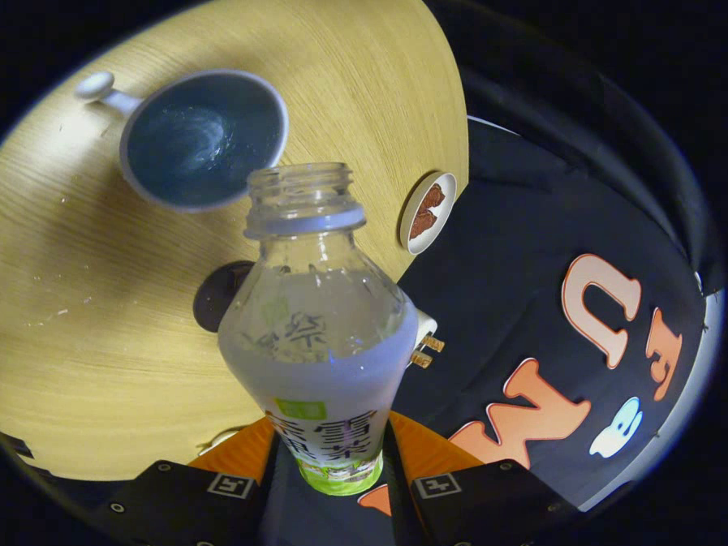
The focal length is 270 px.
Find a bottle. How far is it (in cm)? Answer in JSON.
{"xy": [318, 325], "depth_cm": 6.8}
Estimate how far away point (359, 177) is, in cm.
32.2
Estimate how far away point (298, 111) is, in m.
0.190
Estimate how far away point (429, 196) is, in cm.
44.0
